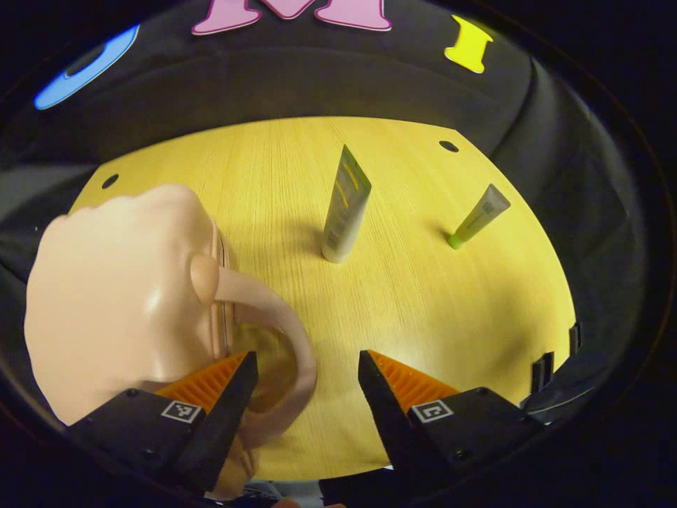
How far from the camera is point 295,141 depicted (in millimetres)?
364

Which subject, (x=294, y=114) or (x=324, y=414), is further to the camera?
(x=294, y=114)

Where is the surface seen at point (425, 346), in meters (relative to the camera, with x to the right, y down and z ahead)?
(0.107, 0.122, 0.234)

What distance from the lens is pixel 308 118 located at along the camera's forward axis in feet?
1.384

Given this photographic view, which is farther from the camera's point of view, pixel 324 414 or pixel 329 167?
pixel 329 167

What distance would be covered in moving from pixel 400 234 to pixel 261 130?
0.345 m

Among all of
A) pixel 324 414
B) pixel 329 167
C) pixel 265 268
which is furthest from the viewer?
pixel 329 167

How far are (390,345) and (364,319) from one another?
4.5 centimetres

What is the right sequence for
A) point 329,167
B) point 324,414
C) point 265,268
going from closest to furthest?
point 324,414 < point 265,268 < point 329,167

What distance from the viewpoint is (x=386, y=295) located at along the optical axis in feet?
0.838

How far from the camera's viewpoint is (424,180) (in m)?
0.366

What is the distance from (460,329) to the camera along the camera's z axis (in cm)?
25.2

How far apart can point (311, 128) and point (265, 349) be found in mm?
450

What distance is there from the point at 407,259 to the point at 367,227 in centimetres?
7.2

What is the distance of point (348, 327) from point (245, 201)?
0.722 feet

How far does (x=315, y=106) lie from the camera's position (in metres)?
0.388

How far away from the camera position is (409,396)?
0.080 metres

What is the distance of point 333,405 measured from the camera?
0.583ft

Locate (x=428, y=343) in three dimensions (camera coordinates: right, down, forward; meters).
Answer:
(0.111, 0.119, 0.237)

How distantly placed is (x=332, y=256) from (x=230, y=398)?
0.627ft

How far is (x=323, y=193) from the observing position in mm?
310

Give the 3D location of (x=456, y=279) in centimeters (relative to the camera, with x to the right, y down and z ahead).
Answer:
(16.8, 3.8, 28.6)
